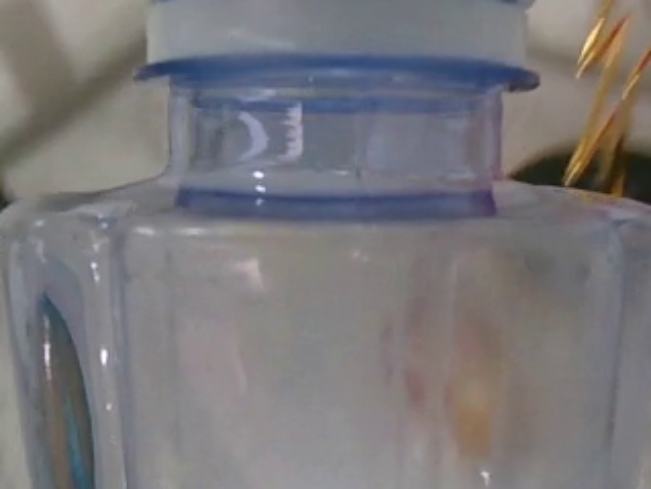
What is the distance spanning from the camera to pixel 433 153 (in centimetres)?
6.8

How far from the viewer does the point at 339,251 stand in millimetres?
61

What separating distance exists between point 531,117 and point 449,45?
583mm

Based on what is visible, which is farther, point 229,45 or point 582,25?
point 582,25

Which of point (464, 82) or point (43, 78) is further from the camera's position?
point (43, 78)

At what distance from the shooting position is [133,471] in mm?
62

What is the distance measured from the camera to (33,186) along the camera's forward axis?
67.4cm

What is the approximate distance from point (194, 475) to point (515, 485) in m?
0.026

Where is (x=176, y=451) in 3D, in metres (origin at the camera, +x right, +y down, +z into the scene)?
(-0.012, 0.016, 0.061)

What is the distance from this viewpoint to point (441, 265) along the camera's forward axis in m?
0.062

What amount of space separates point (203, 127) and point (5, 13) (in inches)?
28.47

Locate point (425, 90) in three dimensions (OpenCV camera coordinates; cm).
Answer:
(0.8, -1.3, 6.9)

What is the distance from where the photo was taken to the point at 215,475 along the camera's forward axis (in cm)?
6.1

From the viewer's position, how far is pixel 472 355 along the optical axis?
2.47 inches

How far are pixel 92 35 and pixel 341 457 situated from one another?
31.35 inches

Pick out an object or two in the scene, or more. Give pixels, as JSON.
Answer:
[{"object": "clear white-capped bottle", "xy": [329, 435]}]

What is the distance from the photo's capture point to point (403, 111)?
68 millimetres

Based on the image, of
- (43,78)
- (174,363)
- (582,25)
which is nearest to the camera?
(174,363)
